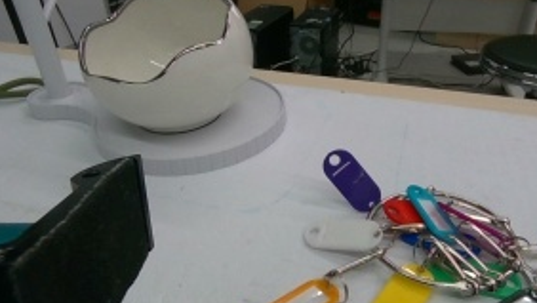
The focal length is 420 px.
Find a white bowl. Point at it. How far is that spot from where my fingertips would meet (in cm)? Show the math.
Where the fingertips would meet: pixel (333, 177), depth ≈ 11.2 cm
White bowl: pixel (176, 16), depth ≈ 36.2 cm
Ahead = object depth − fingertip depth = 36.2 − 11.2 = 25.0 cm
Right of the fingertips ≈ -11.8 cm
Down from the fingertips ≈ -12.7 cm
Straight-line distance = √(ahead² + right² + down²) = √(25.0² + (-11.8)² + (-12.7)²) = 30.4 cm
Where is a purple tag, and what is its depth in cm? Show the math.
Location: (343, 170)
Edge pixels: (339, 190), (363, 169)
Size in the image = √((363 − 339)² + (190 − 169)²) = 32 px
Physical size ≈ 2.1 cm
Distance from the camera = focal length × physical size ÷ size in the image = 420 × 2.1 ÷ 32 = 27.6 cm
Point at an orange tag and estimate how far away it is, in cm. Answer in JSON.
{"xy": [311, 302], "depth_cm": 21.3}
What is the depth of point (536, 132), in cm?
35.7
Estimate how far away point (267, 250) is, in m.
0.247
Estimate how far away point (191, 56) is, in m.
0.283
